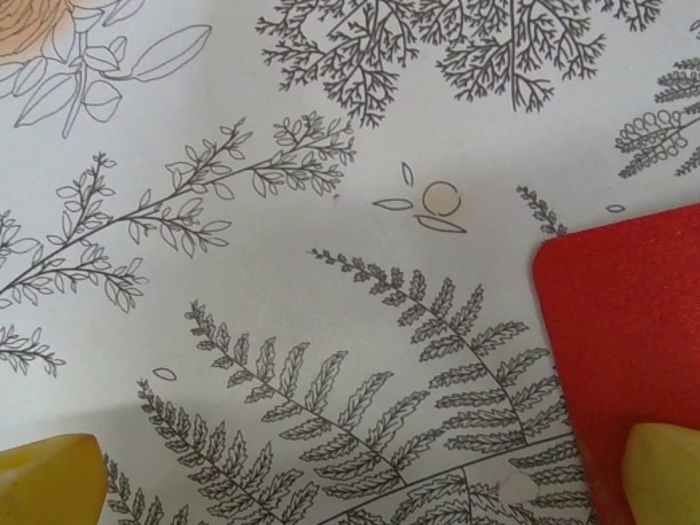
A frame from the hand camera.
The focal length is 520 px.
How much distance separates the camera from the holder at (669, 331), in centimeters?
roughly 9.5 cm
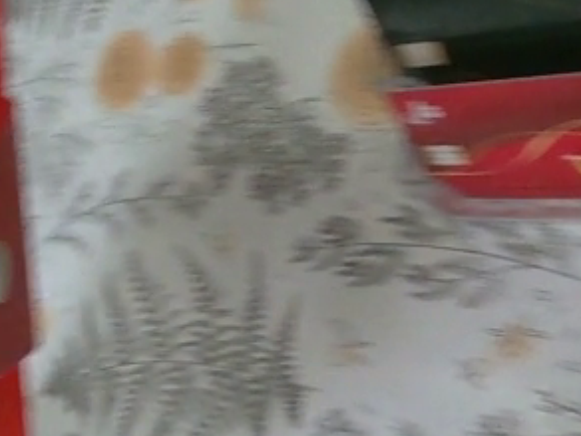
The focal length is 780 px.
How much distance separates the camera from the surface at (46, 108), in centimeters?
roughly 41.6 cm
